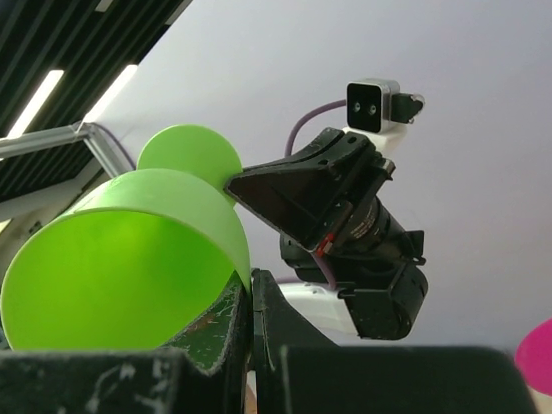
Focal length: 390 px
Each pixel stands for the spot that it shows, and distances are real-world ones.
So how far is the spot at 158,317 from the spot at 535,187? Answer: 0.707 m
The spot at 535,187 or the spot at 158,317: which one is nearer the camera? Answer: the spot at 158,317
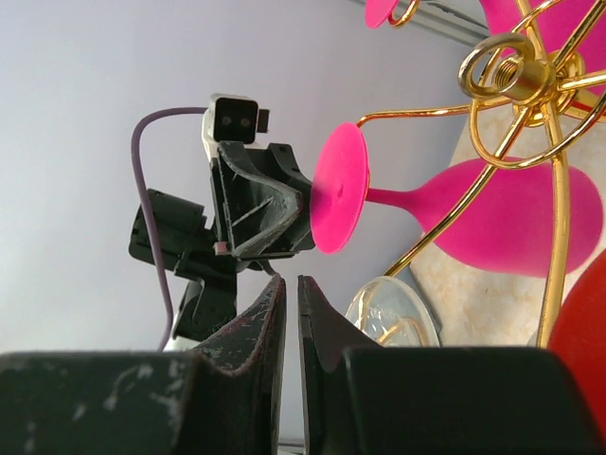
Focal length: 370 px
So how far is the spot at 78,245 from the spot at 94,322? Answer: 0.172 m
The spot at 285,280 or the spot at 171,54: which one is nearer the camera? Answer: the spot at 171,54
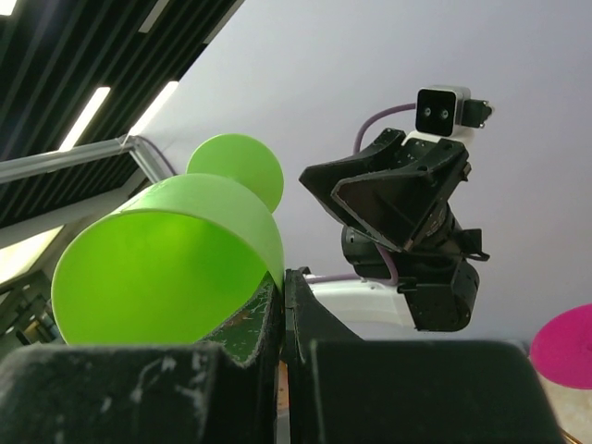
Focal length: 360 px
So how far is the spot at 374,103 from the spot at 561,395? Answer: 0.614 m
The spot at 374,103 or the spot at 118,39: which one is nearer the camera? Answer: the spot at 374,103
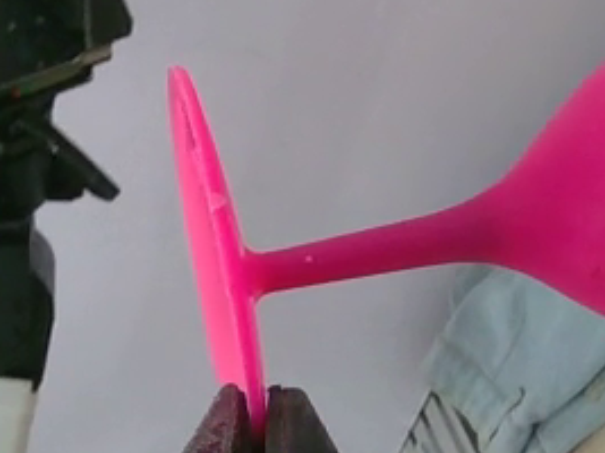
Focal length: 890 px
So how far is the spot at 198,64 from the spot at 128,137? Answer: 0.082 m
